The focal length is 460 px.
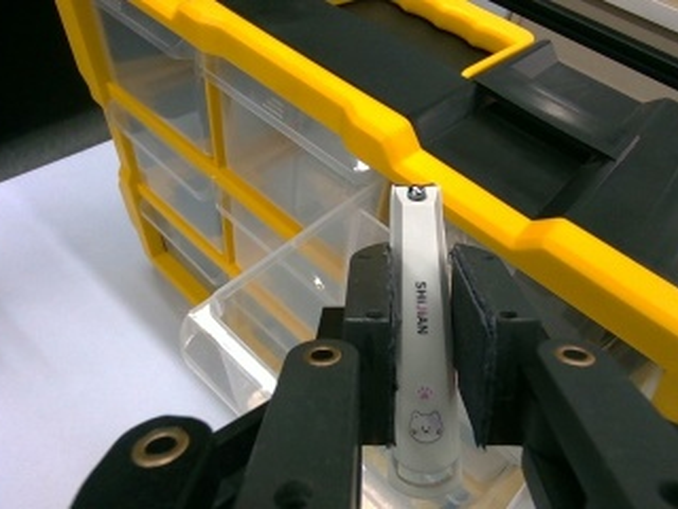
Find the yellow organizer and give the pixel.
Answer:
(443,181)

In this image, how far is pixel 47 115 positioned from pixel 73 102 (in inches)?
2.94

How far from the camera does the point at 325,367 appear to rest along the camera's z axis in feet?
0.223

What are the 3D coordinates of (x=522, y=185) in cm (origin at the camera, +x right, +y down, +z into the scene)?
(7.0, -2.6, 17.0)

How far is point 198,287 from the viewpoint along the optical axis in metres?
0.462

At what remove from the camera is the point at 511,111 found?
0.196 meters

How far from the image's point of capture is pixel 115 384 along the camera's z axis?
420 mm

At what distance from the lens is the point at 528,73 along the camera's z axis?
0.225 m

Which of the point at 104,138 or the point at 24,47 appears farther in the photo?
the point at 104,138

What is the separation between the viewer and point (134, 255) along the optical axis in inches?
20.15

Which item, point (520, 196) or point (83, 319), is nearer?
point (520, 196)

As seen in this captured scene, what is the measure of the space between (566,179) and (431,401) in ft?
0.447

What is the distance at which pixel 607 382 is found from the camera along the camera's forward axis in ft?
0.191

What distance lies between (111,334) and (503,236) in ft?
1.341

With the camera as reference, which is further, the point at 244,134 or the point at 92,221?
the point at 92,221

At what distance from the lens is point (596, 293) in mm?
137

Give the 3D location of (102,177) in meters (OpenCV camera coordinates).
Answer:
(-0.283, -0.093, 0.581)

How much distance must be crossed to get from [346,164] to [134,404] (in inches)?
12.86
